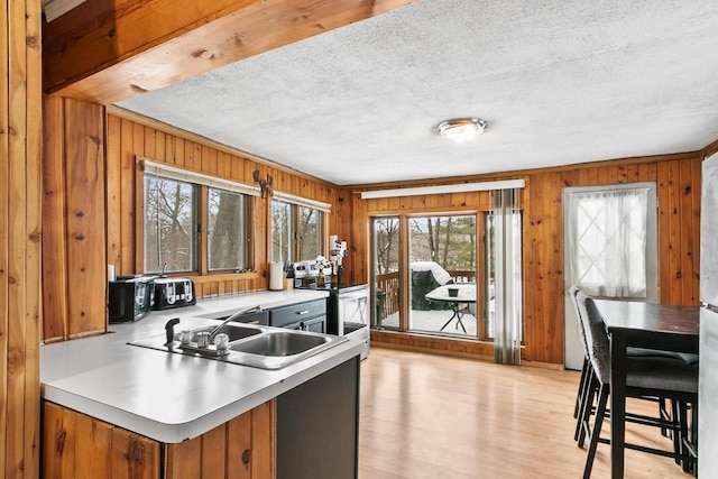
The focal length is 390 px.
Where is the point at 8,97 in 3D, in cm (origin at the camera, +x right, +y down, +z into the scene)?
(-106, -43, 117)

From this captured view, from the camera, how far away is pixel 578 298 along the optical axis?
2.54 meters

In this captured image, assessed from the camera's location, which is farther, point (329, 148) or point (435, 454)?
point (329, 148)

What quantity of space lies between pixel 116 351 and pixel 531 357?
4125 millimetres

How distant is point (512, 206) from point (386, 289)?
1957mm

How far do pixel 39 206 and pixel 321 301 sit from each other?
8.54 feet

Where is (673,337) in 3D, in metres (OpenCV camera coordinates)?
(1.56, 0.48, 1.91)

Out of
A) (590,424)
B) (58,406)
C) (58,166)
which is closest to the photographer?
(58,406)

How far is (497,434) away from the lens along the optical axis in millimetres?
2732

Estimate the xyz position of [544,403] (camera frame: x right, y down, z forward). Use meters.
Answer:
(1.58, 1.40, 3.29)

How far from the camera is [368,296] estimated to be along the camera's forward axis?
193 inches

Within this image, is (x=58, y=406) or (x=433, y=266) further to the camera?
(x=433, y=266)

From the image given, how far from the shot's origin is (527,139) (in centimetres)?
321

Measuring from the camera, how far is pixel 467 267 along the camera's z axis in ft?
16.0

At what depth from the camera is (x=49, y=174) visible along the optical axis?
1.63 m

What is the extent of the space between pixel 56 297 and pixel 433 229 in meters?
4.13

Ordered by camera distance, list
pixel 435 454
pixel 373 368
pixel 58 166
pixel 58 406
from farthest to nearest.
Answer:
pixel 373 368, pixel 435 454, pixel 58 166, pixel 58 406

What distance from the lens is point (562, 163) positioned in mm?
4035

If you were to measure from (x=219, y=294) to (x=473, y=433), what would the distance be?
2302mm

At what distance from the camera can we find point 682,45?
5.69 feet

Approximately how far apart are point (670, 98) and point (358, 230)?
12.0ft

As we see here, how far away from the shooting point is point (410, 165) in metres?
4.16

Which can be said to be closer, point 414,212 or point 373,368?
point 373,368
